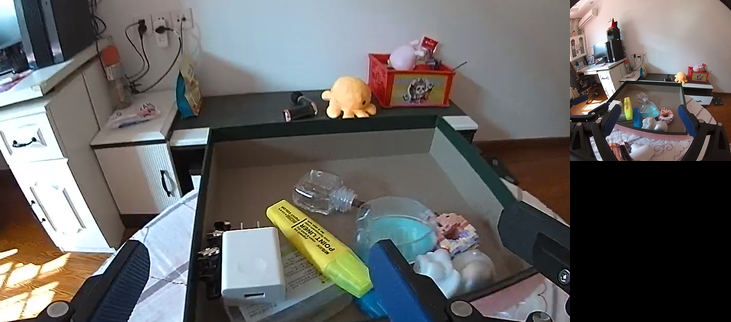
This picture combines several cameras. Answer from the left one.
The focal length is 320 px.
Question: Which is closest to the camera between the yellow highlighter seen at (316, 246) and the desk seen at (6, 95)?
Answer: yellow highlighter

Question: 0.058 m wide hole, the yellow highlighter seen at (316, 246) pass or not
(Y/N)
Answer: Y

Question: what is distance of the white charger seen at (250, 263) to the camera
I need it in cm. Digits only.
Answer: 19.3

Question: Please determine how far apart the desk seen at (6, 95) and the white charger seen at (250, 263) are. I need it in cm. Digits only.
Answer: 97.7

